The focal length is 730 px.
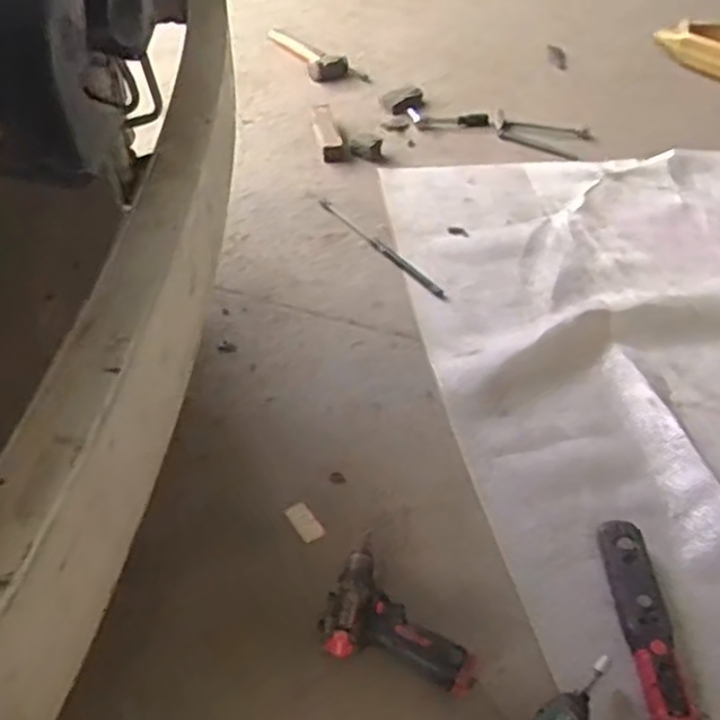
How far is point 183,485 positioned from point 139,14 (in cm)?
72.7

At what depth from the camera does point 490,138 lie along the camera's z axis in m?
1.913

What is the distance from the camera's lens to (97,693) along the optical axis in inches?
34.54

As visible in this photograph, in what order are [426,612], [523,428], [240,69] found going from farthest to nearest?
[240,69]
[523,428]
[426,612]

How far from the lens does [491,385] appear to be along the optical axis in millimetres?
1270

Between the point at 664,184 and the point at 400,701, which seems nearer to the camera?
the point at 400,701

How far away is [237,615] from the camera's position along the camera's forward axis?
3.191 feet

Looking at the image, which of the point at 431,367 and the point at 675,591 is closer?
the point at 675,591

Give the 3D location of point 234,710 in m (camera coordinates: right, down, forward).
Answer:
(-0.159, 0.444, 0.902)

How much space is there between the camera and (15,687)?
13.15 inches

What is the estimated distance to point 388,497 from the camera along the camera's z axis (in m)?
1.078

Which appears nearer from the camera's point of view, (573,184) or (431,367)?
(431,367)

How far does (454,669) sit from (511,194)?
1109 millimetres

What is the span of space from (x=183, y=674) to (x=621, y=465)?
72.8cm

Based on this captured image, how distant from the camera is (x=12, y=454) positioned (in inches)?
14.39

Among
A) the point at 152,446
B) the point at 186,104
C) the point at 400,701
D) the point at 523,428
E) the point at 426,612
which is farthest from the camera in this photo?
the point at 523,428

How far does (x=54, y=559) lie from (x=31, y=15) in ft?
0.812

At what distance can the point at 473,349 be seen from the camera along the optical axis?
1328 millimetres

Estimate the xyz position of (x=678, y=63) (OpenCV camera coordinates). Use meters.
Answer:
(1.000, -0.926, 2.308)

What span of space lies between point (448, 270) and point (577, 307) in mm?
267

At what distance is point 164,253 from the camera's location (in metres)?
0.487

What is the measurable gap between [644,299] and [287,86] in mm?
1131

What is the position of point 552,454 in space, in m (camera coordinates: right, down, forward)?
(0.316, 0.155, 1.177)
